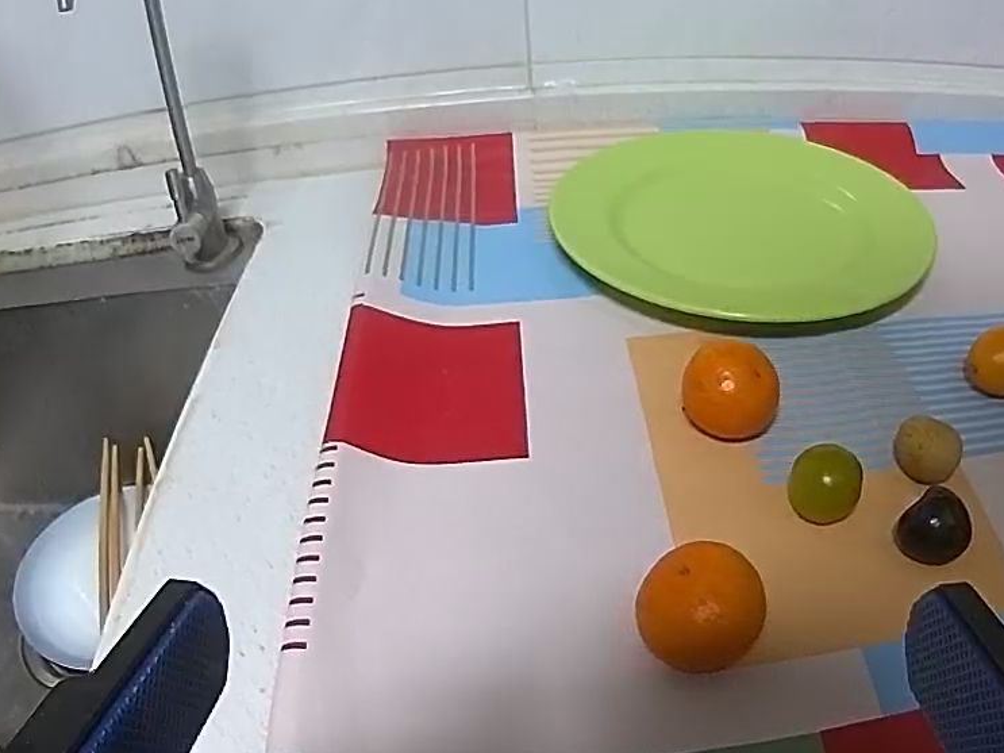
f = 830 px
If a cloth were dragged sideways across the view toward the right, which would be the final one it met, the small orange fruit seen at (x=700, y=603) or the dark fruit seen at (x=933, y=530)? the dark fruit
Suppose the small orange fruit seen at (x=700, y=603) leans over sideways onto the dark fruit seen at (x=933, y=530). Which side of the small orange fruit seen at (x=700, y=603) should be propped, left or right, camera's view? right
